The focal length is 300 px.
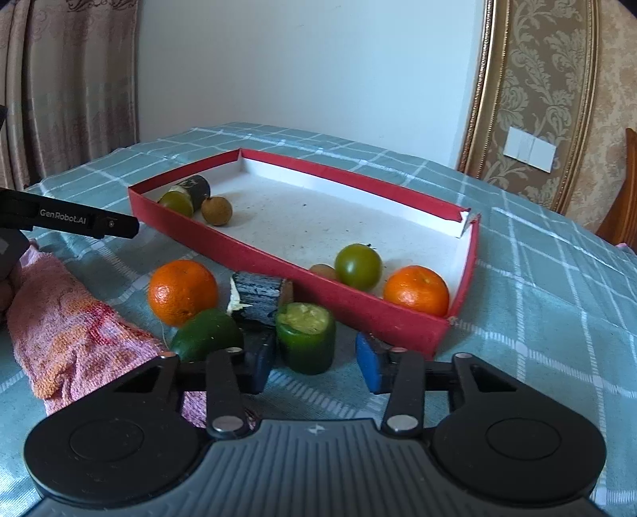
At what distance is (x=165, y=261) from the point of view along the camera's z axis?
0.223m

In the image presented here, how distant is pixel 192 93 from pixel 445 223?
3.317 ft

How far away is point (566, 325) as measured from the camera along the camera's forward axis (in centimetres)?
20.2

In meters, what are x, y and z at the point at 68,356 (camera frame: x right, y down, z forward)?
(-0.132, 0.049, 0.113)

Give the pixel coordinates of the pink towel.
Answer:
(59, 318)

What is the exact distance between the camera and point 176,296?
152 mm

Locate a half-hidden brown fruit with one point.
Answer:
(323,271)

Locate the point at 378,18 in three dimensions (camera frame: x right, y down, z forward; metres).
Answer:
(0.185, -0.728, 0.637)

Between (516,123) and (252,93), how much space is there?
2.699 feet

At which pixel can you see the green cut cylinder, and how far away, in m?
(306,337), 0.141 m

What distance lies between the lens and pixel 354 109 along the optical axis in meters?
0.817

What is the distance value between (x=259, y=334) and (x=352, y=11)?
942 millimetres

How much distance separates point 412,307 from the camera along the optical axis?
17.2 centimetres

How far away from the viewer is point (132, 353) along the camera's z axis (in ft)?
0.424

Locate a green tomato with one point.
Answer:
[358, 267]

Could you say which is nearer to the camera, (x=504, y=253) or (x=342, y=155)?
(x=504, y=253)

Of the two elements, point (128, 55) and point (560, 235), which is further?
point (128, 55)

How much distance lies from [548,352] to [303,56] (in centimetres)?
94.6

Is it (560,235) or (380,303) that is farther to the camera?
(560,235)

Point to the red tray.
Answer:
(278, 262)

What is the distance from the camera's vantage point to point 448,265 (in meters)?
0.256

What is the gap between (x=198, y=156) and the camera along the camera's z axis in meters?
0.461
